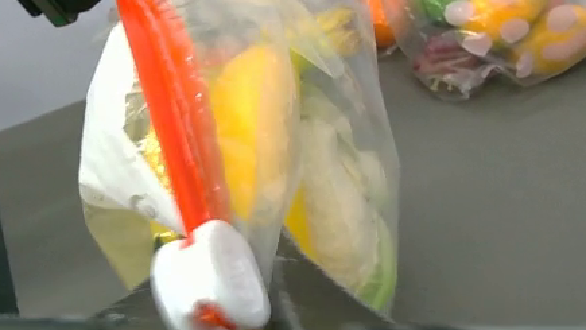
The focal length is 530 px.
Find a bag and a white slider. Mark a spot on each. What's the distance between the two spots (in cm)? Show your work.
Bag: at (519, 0), depth ≈ 47.2 cm
White slider: at (210, 272), depth ≈ 8.2 cm
Gap across the image ≈ 28.8 cm
Depth gap = 47.2 - 8.2 = 39.0 cm
Straight-line distance = sqrt(gap across the image^2 + depth gap^2) = sqrt(28.8^2 + 39.0^2) = 48.5 cm
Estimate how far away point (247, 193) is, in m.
0.106
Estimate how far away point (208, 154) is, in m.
0.103
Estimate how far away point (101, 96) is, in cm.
13.5
